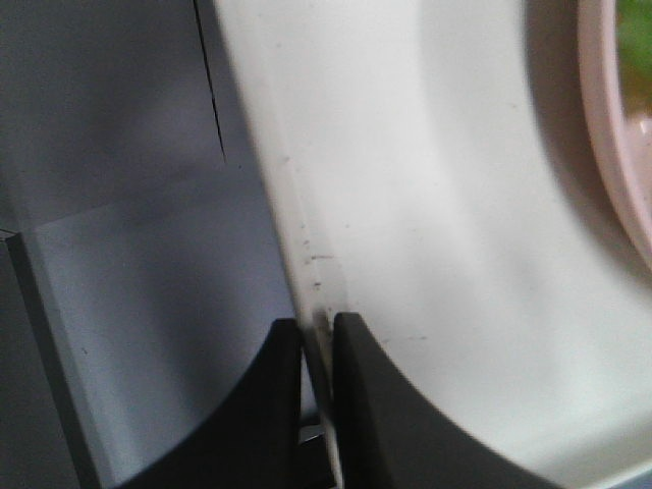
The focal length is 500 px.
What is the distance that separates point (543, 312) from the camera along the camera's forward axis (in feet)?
0.470

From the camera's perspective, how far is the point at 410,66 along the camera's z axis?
0.130m

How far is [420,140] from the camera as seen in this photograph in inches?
5.24

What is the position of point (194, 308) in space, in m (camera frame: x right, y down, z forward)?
(-0.240, 0.172, 0.993)

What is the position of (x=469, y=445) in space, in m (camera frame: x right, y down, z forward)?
(0.021, 0.030, 0.067)

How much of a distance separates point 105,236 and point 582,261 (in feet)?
3.140

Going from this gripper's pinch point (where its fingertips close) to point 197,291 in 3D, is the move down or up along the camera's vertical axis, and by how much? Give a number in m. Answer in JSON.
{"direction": "down", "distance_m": 0.111}

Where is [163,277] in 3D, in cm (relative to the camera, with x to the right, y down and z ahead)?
(-30.0, 11.1, 99.1)

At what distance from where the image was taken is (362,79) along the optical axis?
0.428 feet

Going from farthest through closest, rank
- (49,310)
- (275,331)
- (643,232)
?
(49,310) → (643,232) → (275,331)

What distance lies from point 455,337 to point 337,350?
56mm

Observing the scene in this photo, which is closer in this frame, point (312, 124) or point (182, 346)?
point (312, 124)

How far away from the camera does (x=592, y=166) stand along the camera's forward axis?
0.453 ft

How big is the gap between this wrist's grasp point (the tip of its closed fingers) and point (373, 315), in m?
0.024

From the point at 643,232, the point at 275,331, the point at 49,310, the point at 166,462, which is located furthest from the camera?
the point at 49,310

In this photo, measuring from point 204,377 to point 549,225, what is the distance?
95.3cm

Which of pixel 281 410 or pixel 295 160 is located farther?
pixel 295 160

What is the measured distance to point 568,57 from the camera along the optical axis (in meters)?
0.136

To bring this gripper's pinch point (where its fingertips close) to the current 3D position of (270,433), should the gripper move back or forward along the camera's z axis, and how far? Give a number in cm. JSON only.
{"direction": "back", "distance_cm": 5.1}

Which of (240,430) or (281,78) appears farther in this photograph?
(281,78)

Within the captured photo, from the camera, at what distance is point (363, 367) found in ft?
0.294

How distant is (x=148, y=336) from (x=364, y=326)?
0.954 m

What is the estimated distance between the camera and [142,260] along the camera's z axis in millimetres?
974

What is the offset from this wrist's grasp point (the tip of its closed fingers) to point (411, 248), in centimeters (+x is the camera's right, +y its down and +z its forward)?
(2.6, -2.3, 1.6)

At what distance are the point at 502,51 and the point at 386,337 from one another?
8.2 centimetres

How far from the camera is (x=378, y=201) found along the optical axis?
0.134 m

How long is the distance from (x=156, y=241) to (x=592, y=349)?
0.912 metres
